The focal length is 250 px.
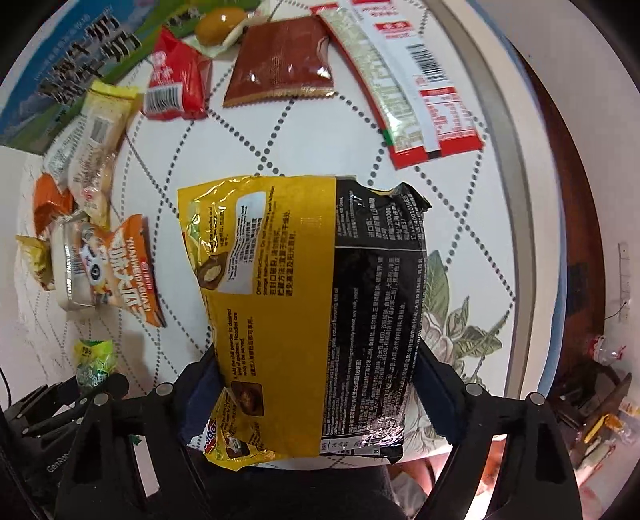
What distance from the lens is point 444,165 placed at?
0.370ft

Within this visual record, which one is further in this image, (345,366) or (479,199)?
(479,199)

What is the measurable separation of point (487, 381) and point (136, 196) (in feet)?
0.898

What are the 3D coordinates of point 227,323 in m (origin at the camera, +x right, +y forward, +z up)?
(-0.031, 0.078, -0.018)

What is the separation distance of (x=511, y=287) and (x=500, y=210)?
0.049 m

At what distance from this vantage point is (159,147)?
0.119 meters

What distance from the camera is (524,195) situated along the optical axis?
0.109m

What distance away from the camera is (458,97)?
0.101 m

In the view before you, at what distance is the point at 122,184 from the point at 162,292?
3.34 inches

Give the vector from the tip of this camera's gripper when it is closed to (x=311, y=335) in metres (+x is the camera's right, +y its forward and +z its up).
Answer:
(-0.004, -0.052, 0.016)

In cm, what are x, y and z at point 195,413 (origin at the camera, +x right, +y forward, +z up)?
(-4.0, 6.3, -4.6)

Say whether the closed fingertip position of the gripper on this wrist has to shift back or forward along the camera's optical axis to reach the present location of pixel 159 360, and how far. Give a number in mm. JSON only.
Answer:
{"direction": "forward", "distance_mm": 26}

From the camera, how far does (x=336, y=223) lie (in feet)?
0.260

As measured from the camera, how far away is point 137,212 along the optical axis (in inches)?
5.15

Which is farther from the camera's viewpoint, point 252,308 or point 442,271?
point 442,271

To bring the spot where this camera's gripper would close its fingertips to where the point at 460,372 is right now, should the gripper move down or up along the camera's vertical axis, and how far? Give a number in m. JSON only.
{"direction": "down", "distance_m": 0.030}

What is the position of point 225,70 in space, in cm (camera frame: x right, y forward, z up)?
(-5.8, 10.6, 12.1)

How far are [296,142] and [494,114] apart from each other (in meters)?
0.123

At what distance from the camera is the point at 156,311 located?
0.464ft

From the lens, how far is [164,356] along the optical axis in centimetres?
15.4

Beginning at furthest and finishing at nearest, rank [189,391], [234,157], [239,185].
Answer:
[234,157] → [239,185] → [189,391]

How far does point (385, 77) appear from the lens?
10.3 cm

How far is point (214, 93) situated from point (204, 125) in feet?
0.074

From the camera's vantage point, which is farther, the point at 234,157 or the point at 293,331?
the point at 234,157

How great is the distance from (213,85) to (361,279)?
142mm

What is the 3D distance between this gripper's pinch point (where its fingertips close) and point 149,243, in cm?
12.5

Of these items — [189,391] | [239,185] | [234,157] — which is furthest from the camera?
[234,157]
